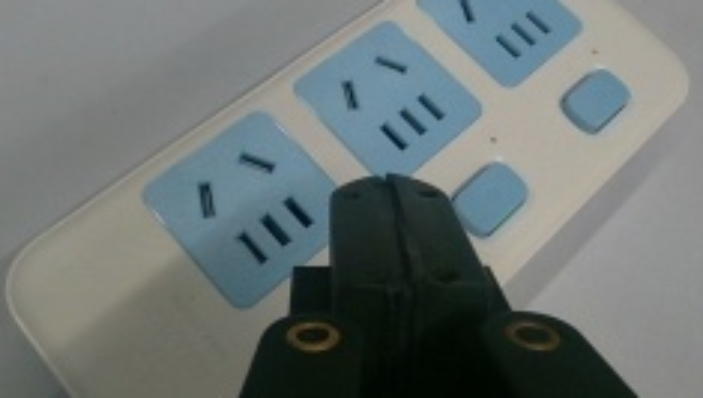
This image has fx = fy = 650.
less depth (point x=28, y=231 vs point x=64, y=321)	Point x=64, y=321.
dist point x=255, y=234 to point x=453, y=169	48 millimetres.
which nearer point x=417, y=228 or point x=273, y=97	Point x=417, y=228.
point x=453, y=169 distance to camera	149 millimetres.
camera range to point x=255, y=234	135 millimetres.
